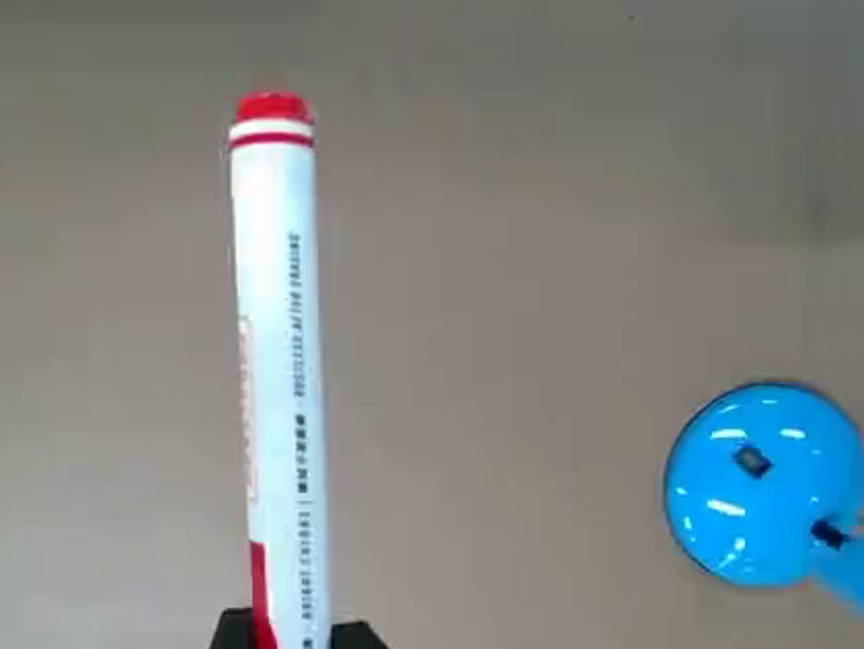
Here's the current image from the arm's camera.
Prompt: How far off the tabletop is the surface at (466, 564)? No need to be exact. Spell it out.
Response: Zero centimetres

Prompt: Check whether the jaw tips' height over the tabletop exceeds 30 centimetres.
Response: Yes

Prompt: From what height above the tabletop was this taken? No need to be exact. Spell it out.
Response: Fifty-two centimetres

